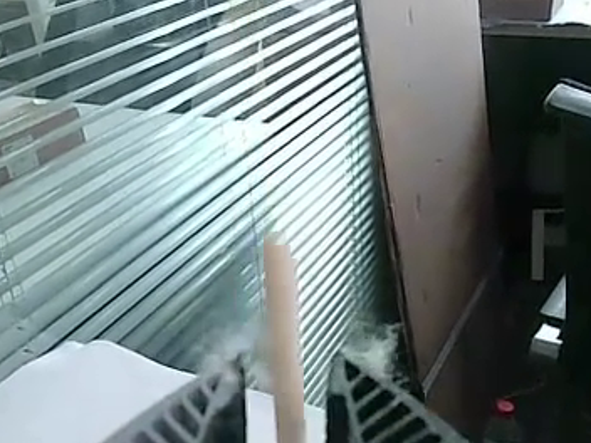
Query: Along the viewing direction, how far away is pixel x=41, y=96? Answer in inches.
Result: About 22.6 in.
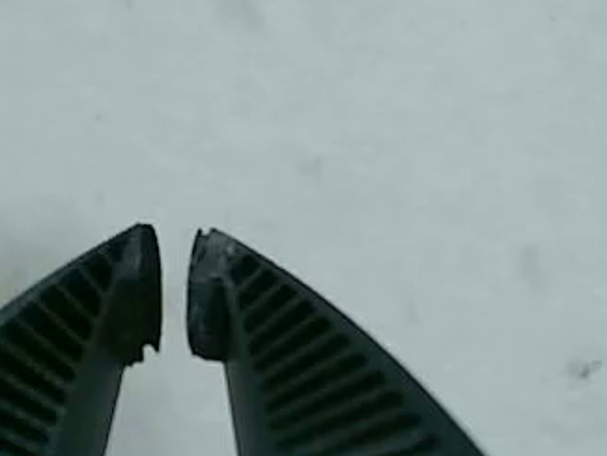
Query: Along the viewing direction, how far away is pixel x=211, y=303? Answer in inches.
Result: About 4.7 in.
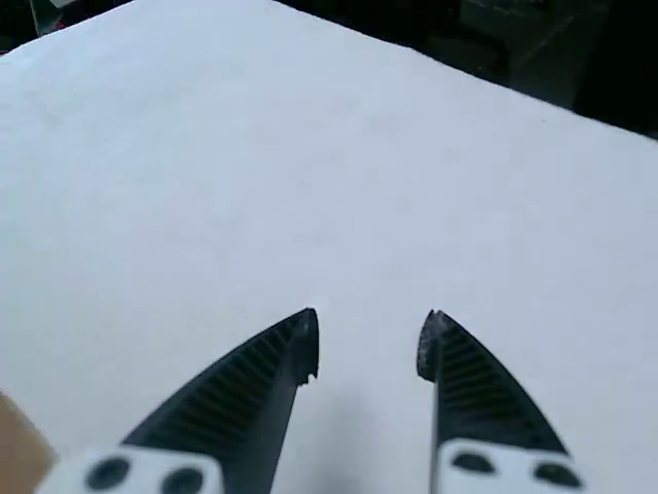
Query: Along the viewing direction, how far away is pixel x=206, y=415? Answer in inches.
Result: About 3.6 in.
